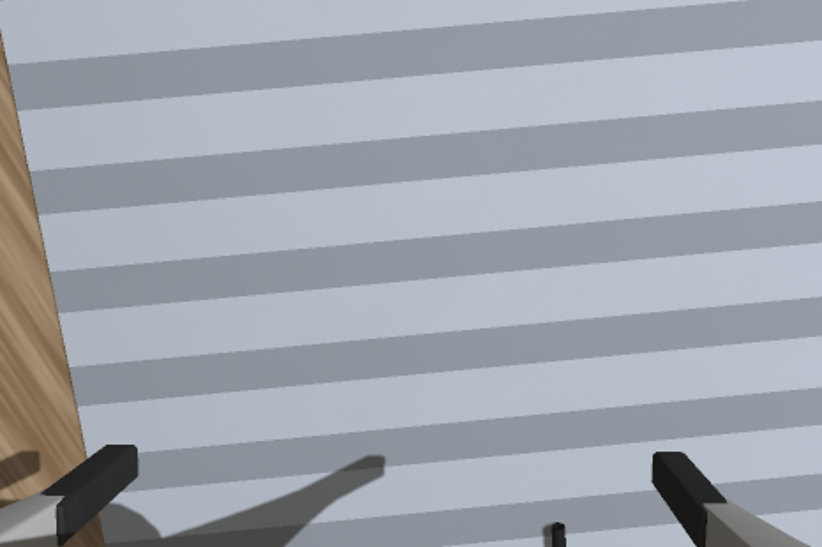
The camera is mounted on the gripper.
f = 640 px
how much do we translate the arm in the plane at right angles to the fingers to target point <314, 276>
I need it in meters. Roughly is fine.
left 0.03 meters, then up 0.03 meters

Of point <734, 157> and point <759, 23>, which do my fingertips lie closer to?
point <734, 157>

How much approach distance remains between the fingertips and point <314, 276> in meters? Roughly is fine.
approximately 0.08 meters

